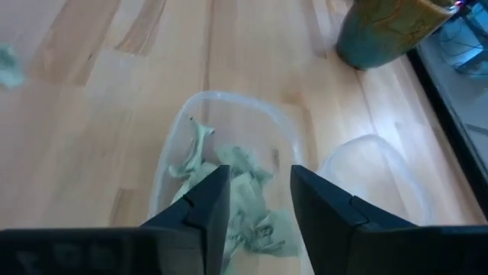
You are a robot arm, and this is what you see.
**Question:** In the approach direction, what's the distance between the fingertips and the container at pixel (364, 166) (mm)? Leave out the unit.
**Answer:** 144

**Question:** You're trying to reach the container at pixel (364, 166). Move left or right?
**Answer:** right

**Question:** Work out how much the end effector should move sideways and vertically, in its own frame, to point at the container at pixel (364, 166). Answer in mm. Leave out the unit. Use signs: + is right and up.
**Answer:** (121, -70)

